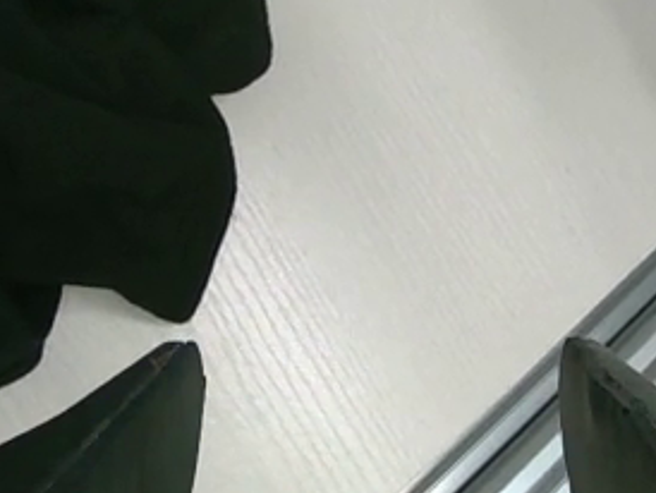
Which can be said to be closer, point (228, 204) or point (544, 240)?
point (228, 204)

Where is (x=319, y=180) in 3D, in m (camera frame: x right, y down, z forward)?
(-0.003, -0.026, 0.369)

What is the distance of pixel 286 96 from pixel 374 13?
0.06 meters

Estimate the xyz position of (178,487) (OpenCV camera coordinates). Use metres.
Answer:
(-0.021, 0.034, 0.135)

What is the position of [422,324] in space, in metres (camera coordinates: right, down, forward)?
(0.039, 0.032, 0.383)

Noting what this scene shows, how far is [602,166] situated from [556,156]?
2.9 cm

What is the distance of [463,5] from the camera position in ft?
1.35

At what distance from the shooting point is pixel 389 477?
36.7 cm

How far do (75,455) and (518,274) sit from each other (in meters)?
0.33

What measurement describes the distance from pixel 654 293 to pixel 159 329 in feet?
0.81

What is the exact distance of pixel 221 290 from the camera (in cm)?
34.5

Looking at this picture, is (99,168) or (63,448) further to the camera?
(99,168)

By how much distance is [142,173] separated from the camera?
0.968 feet

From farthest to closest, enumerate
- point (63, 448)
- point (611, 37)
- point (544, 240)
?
point (611, 37)
point (544, 240)
point (63, 448)

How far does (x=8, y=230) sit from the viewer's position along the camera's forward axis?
0.28 metres

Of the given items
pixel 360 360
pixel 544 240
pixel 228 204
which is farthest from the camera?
pixel 544 240

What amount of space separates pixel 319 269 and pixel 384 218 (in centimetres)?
3.7

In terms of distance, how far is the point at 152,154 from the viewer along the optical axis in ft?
0.98

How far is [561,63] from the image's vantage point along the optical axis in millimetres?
435

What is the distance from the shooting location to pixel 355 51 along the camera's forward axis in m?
0.38

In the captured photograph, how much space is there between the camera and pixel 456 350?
389 mm

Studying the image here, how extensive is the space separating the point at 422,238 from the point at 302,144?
6.4cm
